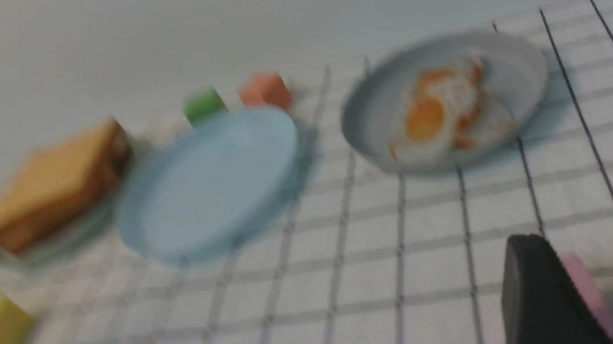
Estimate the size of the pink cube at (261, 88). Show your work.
Physical size ≈ 5.1 cm
Edges: (243, 86), (290, 92)
Size in the image = √((290 − 243)² + (92 − 86)²) = 47 px
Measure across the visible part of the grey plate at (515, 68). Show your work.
Physical size ≈ 18.4 cm
Edges: (350, 145), (544, 59)
Size in the image = √((544 − 350)² + (145 − 59)²) = 212 px
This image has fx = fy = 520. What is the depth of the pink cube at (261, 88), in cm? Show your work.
Distance = focal length × physical size ÷ size in the image = 520 × 5.1 ÷ 47 = 56.4 cm
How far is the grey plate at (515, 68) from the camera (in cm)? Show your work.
Distance = focal length × physical size ÷ size in the image = 520 × 18.4 ÷ 212 = 45.1 cm
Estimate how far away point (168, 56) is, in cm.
65.3
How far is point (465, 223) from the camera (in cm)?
36.1
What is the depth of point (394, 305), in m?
0.33
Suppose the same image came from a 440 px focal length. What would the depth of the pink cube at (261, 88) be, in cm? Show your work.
Distance = focal length × physical size ÷ size in the image = 440 × 5.1 ÷ 47 = 47.7 cm
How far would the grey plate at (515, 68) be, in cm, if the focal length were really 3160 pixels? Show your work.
Distance = focal length × physical size ÷ size in the image = 3160 × 18.4 ÷ 212 = 274.3 cm
